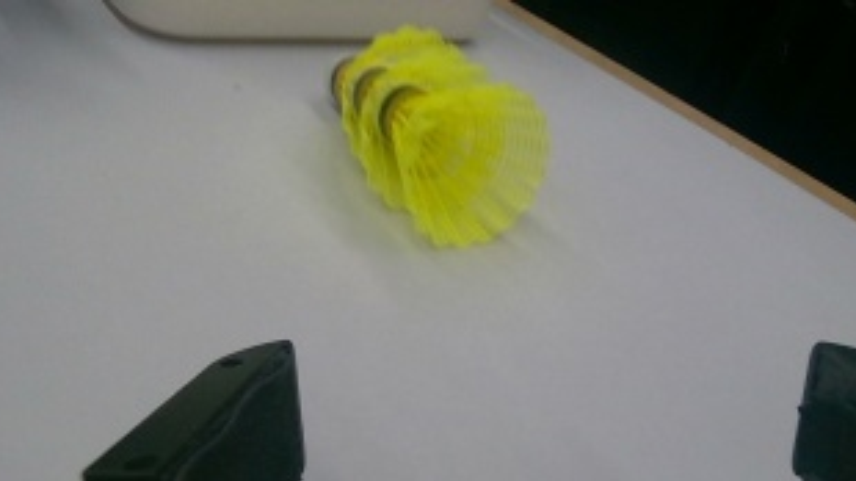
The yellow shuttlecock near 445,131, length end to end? ~10.1 cm
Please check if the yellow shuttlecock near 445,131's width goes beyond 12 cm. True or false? false
